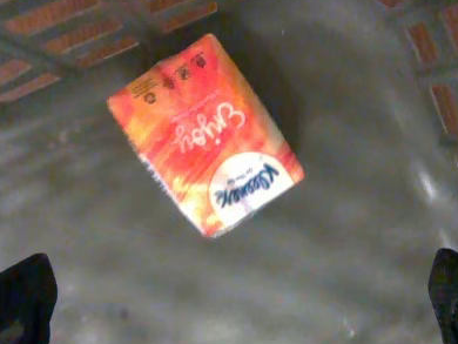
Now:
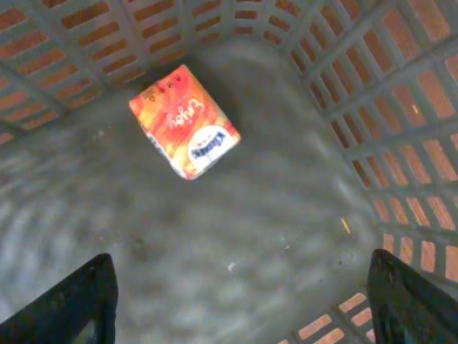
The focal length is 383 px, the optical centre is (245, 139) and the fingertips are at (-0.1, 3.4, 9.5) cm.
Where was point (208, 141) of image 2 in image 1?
[246, 178]
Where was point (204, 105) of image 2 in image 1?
[245, 115]
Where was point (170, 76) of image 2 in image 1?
[185, 57]
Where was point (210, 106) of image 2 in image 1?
[256, 117]
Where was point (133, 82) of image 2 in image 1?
[118, 58]
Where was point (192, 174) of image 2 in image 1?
[214, 229]
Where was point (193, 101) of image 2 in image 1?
[224, 106]
